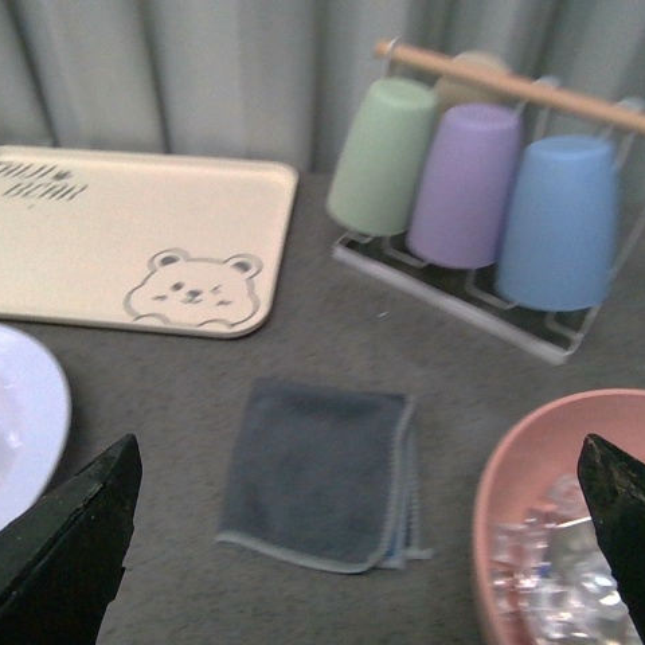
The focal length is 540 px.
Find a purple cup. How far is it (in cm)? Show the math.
Location: (470, 167)
Edges: (447, 266), (484, 103)
Size in the image = sqrt((484 - 447)^2 + (266 - 103)^2) = 167 px
Physical size: about 12.0 cm
Depth = focal length * physical size / size in the image = 540 * 12.0 / 167 = 38.8 cm
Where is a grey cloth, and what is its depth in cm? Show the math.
Location: (321, 496)
Edges: (230, 467), (417, 489)
Size in the image = sqrt((417 - 230)^2 + (489 - 467)^2) = 188 px
Physical size: about 12.4 cm
Depth = focal length * physical size / size in the image = 540 * 12.4 / 188 = 35.6 cm
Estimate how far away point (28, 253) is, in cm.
52.0
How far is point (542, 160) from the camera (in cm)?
34.9
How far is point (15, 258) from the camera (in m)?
0.514
